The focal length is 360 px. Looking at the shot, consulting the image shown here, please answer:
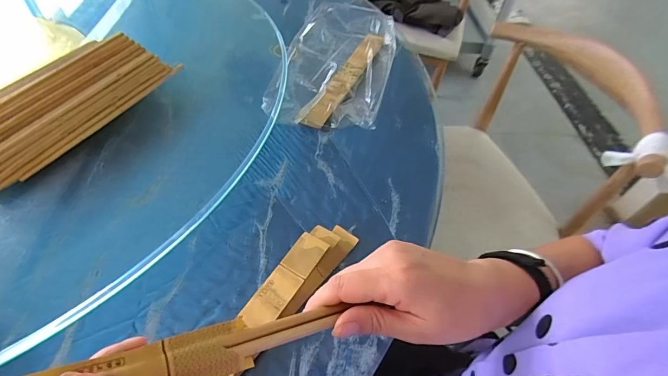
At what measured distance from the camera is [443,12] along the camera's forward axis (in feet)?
4.297

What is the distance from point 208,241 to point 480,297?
0.883 ft

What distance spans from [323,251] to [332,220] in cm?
5.7

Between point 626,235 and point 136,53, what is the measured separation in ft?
1.982

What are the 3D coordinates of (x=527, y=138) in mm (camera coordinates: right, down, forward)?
(840, -213, 1638)

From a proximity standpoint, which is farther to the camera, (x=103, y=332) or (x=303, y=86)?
(x=303, y=86)

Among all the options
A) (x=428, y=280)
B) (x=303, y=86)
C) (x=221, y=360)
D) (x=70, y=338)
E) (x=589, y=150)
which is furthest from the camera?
(x=589, y=150)

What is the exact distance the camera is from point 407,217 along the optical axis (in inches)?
16.56

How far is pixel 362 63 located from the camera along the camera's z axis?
601 millimetres

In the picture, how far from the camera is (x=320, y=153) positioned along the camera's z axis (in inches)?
18.79

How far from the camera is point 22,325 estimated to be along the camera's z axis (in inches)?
10.90

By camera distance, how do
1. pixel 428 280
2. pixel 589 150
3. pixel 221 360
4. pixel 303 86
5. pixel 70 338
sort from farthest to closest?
pixel 589 150, pixel 303 86, pixel 70 338, pixel 428 280, pixel 221 360

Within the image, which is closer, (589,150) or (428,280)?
(428,280)

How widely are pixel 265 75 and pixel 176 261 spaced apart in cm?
38.7

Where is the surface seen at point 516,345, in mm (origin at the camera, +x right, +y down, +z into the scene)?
(132, 114, 265)

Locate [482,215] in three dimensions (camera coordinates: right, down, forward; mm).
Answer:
(324, 63, 810)

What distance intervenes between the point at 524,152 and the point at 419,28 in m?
0.723

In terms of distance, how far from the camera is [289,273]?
33.8 centimetres

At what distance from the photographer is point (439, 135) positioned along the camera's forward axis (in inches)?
20.16

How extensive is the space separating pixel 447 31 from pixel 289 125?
3.483ft

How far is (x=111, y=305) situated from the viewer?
1.064 ft

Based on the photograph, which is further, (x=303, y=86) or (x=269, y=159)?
(x=303, y=86)

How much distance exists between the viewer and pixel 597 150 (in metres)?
1.644
